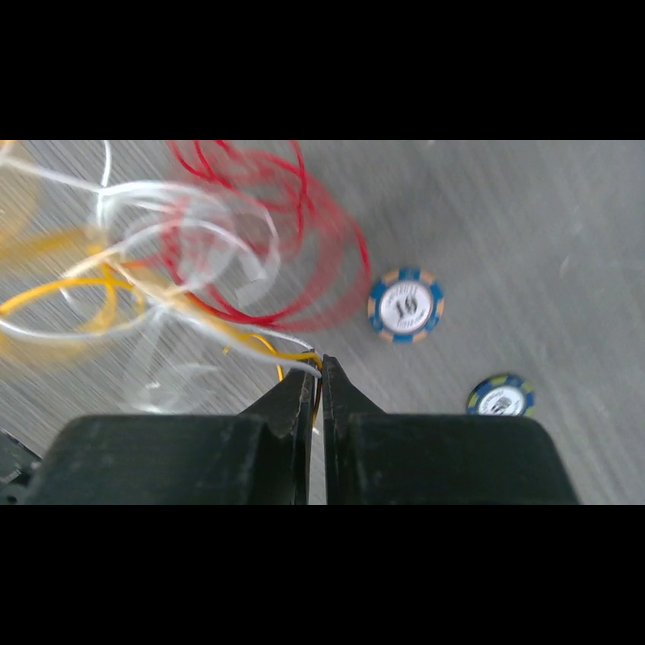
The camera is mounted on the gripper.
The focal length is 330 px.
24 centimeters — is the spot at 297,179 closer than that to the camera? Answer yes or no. yes
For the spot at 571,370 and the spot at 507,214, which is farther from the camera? spot at 571,370
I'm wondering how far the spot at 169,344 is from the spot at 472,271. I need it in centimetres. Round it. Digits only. 17
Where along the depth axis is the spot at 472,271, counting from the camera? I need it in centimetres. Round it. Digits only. 17
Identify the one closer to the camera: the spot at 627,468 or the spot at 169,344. spot at 169,344
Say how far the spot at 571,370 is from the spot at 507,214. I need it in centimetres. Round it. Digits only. 10
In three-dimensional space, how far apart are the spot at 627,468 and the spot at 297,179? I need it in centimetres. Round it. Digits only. 28
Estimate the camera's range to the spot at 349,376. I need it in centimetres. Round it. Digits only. 19
